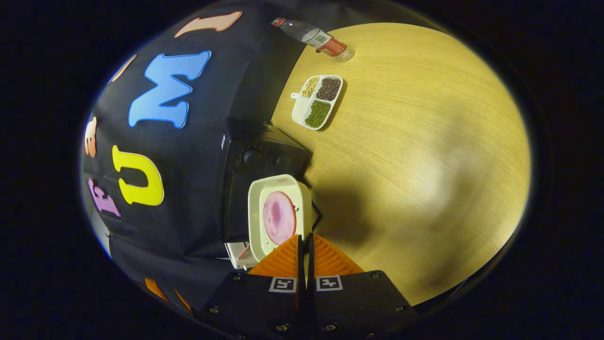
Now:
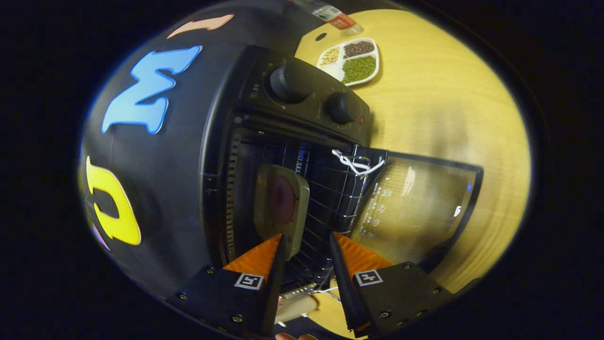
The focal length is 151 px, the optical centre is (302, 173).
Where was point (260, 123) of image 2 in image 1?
[236, 173]
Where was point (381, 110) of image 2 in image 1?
[317, 154]
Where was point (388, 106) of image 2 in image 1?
[321, 153]
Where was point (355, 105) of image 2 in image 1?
[286, 159]
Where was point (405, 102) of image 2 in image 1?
[330, 155]
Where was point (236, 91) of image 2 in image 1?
[226, 165]
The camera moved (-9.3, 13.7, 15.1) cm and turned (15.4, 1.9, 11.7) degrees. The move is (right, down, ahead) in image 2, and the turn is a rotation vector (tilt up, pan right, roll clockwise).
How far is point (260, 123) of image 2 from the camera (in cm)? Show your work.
In image 1: (236, 173)
Lens distortion: too large to triangulate
Estimated depth ≈ 9.9 cm
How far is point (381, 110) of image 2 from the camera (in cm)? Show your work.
In image 1: (317, 154)
Lens distortion: too large to triangulate
Estimated depth ≈ 17.7 cm
